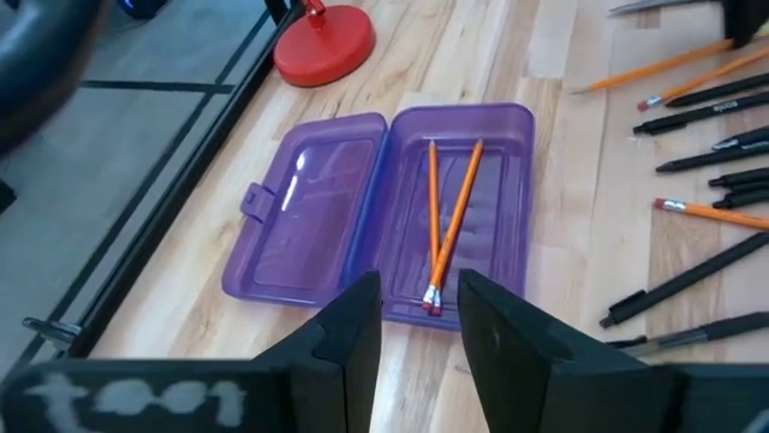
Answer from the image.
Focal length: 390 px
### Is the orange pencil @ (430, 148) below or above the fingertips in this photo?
above

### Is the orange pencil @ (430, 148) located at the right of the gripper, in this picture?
yes

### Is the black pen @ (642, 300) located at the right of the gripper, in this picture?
yes

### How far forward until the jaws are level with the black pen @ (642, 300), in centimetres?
14.9 centimetres

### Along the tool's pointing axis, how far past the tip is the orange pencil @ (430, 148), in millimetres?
314 millimetres

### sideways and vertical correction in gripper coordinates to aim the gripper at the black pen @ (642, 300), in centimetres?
17.5 centimetres right, 9.5 centimetres down

